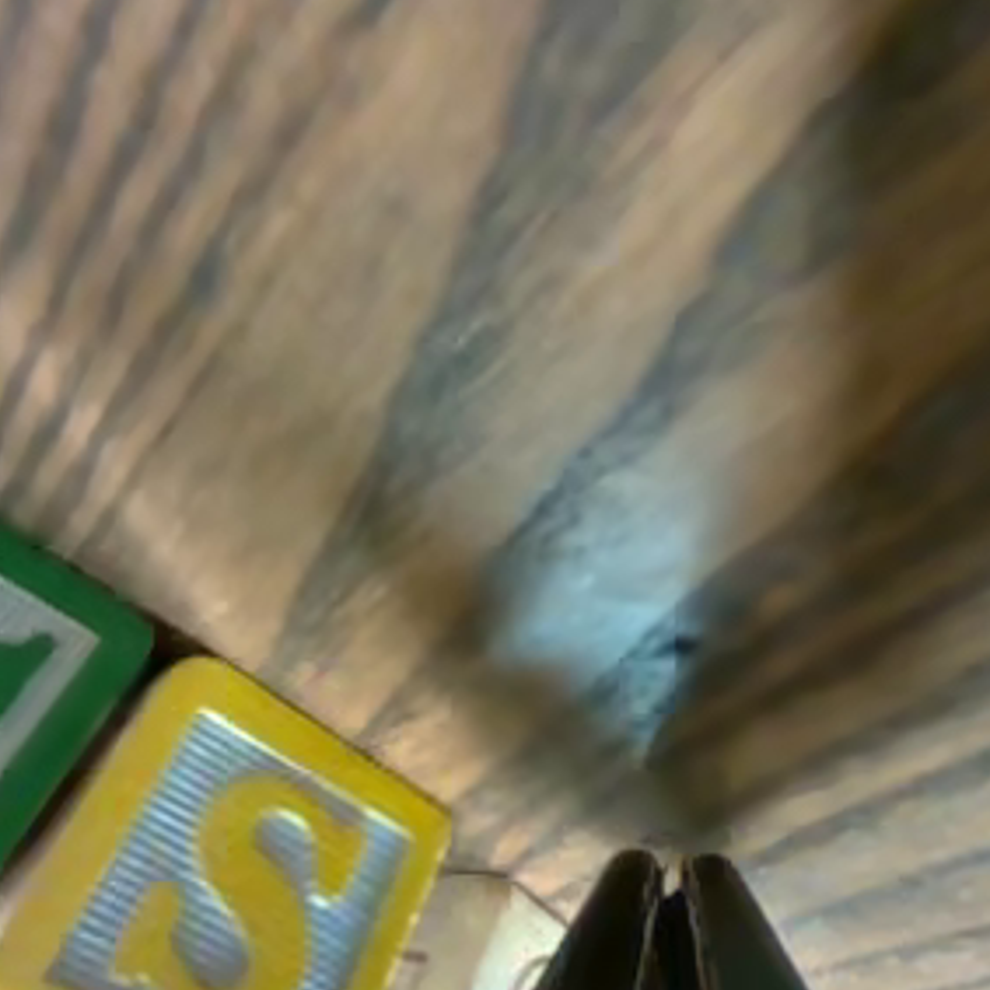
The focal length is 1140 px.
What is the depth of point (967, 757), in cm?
7.6
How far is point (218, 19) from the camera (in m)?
0.051
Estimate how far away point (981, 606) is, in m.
0.065
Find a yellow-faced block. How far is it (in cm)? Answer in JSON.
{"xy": [229, 886], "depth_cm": 9.1}
